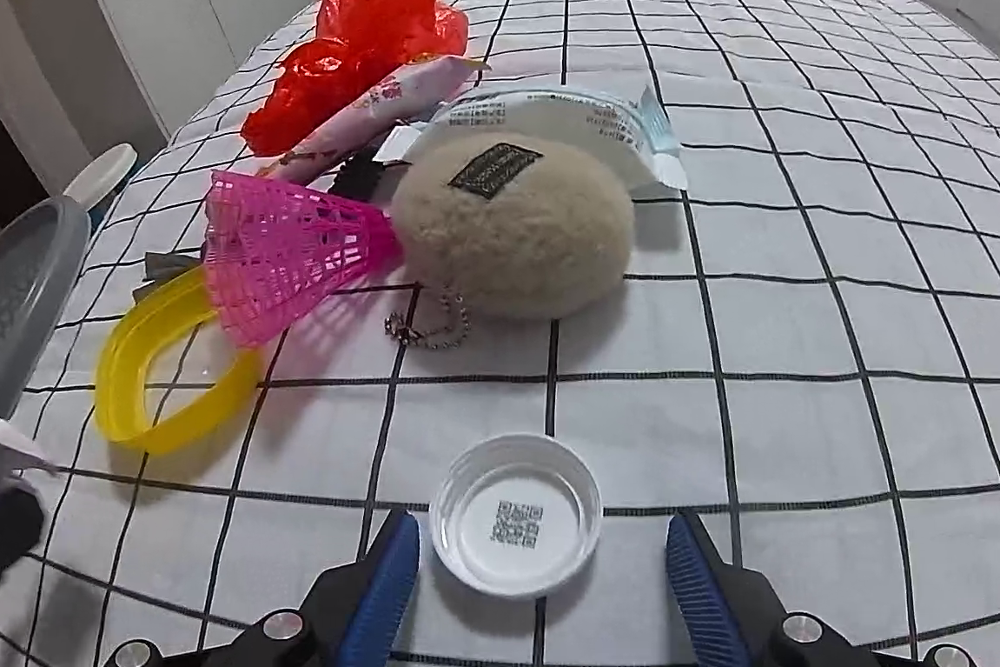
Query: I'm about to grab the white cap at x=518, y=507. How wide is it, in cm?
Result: 4.1
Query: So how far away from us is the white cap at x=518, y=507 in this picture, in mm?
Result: 132
